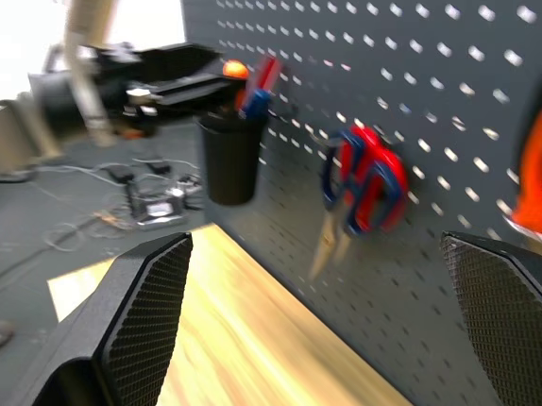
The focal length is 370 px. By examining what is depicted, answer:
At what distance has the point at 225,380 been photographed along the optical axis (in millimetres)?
405

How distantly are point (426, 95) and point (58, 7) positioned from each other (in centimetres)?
23.5

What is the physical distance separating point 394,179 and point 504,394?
20.8 cm

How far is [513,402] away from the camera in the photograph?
2.87 inches

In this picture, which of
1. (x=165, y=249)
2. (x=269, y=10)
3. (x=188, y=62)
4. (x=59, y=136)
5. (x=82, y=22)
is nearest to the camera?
(x=165, y=249)

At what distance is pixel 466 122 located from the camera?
0.771 feet

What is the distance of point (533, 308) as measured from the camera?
68 mm

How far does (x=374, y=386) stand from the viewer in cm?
38.8

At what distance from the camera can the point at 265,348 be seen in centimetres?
44.0

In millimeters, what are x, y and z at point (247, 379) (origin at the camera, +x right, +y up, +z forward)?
(-25, -194, 406)

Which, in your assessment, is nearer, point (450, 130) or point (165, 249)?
point (165, 249)

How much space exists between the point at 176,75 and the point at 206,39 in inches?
8.62

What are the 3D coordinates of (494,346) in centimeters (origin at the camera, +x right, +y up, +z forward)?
(4.9, -3.1, 7.9)

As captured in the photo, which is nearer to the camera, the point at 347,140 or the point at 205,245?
the point at 347,140

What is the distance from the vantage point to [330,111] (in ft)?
1.11

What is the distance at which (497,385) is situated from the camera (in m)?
0.08

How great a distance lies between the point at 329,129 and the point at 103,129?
19.2cm
